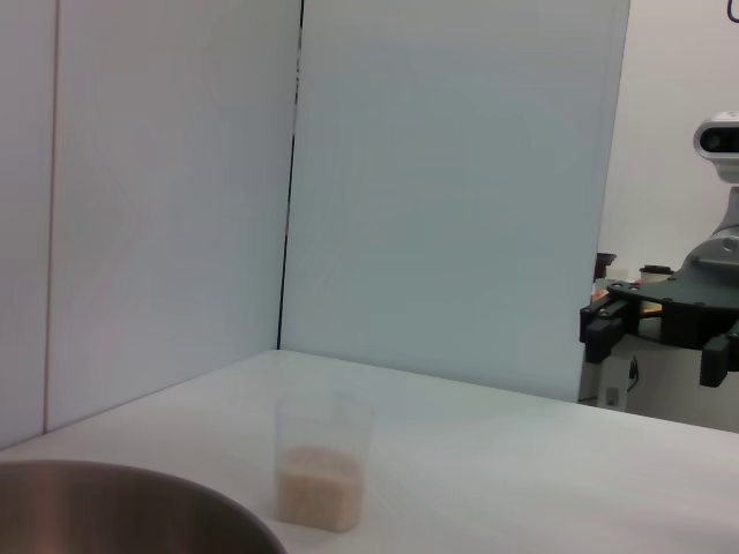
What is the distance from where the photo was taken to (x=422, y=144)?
0.879m

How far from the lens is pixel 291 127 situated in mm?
928

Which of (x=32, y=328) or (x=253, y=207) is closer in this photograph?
(x=32, y=328)

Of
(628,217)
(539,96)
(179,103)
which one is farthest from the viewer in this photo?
(628,217)

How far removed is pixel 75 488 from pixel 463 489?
12.51 inches

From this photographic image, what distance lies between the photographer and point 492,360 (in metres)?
0.875

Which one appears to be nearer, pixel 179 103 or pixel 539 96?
pixel 179 103

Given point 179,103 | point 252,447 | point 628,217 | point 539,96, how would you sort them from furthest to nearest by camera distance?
point 628,217 → point 539,96 → point 179,103 → point 252,447

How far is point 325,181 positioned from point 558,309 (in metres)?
0.340

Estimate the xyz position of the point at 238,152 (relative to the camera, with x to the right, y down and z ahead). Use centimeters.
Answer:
(-14.2, -14.8, 81.7)

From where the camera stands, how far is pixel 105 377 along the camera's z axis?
0.663m

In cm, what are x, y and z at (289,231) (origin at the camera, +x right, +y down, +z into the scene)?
(-9.8, -6.6, 95.5)

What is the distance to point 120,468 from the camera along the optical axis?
1.160 feet

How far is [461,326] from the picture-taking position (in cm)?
88.5

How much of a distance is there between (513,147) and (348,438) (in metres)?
0.482

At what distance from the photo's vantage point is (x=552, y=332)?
2.776ft

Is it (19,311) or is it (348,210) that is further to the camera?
(348,210)

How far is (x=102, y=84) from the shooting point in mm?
610

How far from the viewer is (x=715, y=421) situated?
6.240 ft

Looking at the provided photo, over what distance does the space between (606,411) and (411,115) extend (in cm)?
42.3

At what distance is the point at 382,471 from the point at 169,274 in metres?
0.309

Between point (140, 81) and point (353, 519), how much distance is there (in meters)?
0.434

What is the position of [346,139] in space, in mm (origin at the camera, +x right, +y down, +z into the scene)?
(-19, -183, 913)
